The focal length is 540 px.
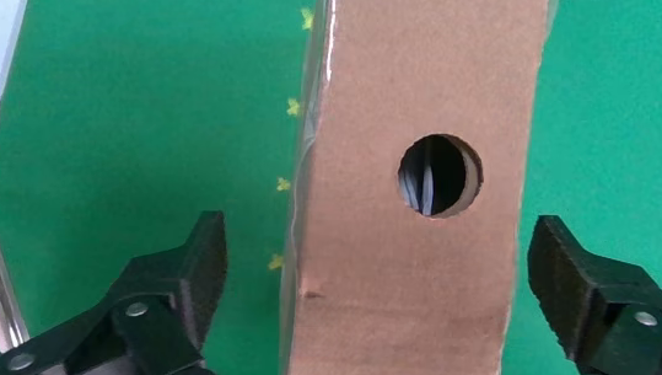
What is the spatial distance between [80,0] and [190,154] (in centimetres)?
12.8

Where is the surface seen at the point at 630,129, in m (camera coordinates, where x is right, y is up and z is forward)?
(0.216, 0.042, 0.379)

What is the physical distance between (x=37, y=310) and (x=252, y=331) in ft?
0.479

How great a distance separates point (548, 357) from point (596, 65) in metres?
0.211

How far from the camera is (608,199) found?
37.9 cm

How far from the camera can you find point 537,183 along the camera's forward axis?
0.379m

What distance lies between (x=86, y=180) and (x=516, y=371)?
329 millimetres

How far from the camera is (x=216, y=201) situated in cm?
37.2

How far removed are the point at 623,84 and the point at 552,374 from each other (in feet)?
0.703

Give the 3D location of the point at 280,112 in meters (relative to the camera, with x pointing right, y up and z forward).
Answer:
(-0.034, 0.051, 0.371)

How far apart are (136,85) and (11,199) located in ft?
0.377

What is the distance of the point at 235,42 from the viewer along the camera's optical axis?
1.215 feet

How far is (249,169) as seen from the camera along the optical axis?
1.219 ft

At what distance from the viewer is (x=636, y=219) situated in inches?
14.92

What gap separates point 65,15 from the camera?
371mm

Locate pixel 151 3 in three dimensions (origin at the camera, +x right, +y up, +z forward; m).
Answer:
(-0.121, 0.125, 0.371)

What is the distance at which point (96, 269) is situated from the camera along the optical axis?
37.0 centimetres

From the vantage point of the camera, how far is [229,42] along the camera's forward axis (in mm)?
370
